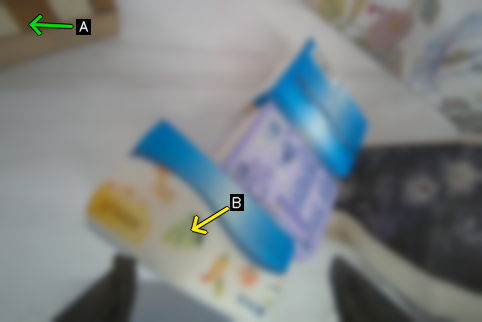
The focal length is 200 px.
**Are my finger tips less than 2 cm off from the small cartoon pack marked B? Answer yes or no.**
No.

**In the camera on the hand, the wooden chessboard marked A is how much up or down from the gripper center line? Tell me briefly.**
10 cm up.

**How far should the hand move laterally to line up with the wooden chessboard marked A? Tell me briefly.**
15 cm to the left.

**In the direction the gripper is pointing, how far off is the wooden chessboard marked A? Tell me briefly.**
11 cm from the fingertips.

